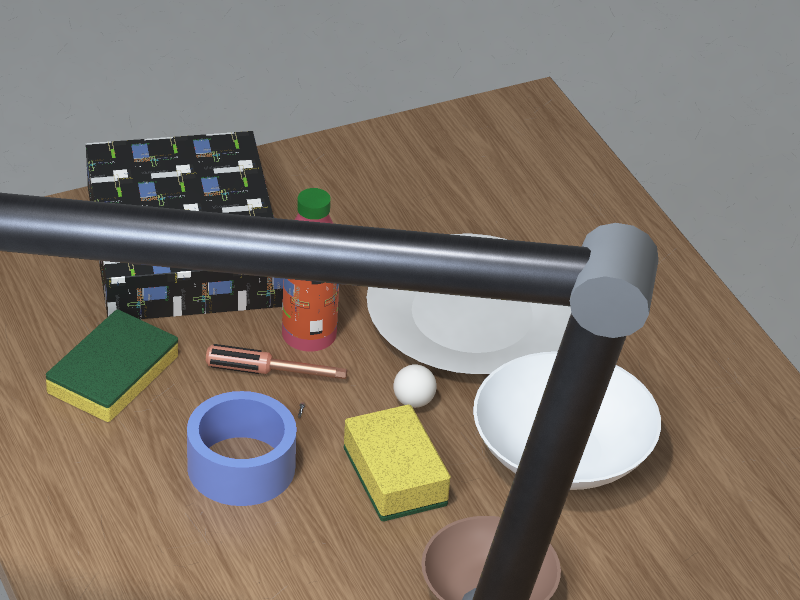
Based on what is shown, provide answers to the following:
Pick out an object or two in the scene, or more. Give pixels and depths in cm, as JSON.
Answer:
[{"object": "screwdriver", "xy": [263, 362], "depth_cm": 220.7}, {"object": "sponge", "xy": [396, 462], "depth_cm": 208.9}]

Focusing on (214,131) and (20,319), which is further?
(214,131)

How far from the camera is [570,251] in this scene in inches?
61.89

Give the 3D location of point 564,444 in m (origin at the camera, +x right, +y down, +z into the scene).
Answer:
(0.115, 0.101, 1.657)

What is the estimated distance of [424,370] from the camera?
85.83 inches

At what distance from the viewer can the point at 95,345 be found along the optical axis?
86.72 inches

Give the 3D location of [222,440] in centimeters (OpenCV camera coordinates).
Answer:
(-16.1, 12.7, 215.2)

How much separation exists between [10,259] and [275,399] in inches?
14.17

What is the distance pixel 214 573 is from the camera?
2030 millimetres

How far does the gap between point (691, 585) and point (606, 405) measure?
0.21 m

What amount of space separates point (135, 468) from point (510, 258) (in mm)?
654

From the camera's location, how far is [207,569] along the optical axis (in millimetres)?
2033

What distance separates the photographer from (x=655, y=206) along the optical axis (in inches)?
96.13

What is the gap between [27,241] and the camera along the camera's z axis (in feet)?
5.35

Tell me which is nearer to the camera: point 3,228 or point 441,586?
point 3,228

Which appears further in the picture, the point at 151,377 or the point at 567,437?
the point at 151,377

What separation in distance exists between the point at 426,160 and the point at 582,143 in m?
0.17

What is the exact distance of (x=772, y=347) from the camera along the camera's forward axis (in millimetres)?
2287
